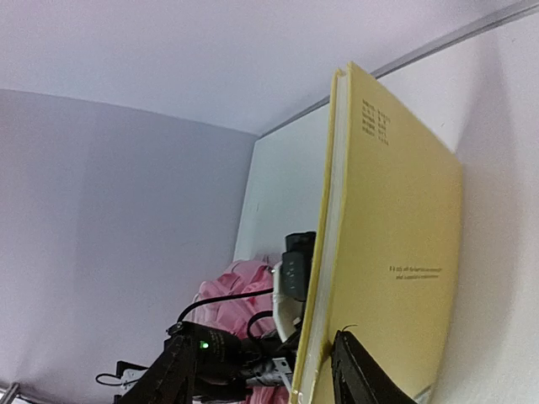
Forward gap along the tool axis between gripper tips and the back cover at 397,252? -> About 0.042 m
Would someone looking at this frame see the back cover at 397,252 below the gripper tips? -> No
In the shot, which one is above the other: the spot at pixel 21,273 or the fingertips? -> The spot at pixel 21,273
